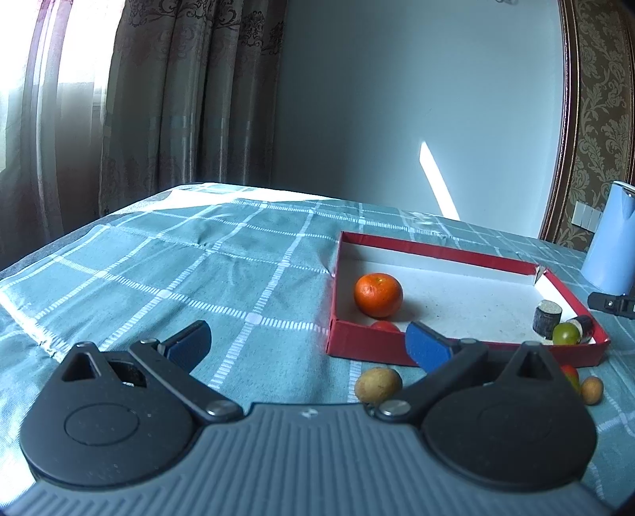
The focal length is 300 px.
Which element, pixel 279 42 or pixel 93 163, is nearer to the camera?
pixel 93 163

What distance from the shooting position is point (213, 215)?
46.4 centimetres

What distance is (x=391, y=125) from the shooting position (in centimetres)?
108.5

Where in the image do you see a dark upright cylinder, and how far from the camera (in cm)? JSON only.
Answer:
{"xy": [547, 318], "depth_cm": 23.3}

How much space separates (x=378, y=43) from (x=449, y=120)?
439mm

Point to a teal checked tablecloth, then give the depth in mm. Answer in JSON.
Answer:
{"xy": [199, 278], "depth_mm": 287}

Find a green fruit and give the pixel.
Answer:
(566, 334)

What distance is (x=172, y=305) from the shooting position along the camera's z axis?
23.6 cm

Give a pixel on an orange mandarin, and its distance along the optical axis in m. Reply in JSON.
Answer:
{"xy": [378, 295], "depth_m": 0.247}

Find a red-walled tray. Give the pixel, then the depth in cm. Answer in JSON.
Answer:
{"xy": [437, 250], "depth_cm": 35.9}

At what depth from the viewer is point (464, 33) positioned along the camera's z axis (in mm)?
819

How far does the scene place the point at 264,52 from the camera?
1104 mm

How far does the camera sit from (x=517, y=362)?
0.070 m

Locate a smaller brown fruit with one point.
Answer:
[591, 390]

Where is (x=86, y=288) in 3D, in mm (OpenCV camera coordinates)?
(-220, 37, 231)

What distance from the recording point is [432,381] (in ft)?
0.232

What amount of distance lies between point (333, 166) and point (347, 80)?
0.386 meters

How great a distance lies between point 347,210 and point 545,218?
2.762 ft

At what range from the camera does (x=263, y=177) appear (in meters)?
1.336

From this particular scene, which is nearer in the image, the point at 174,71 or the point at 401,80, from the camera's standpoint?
the point at 174,71

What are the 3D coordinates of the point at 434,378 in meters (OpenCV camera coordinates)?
(0.035, 0.036, 0.073)

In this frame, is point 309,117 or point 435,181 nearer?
point 435,181

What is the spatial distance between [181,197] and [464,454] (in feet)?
1.943
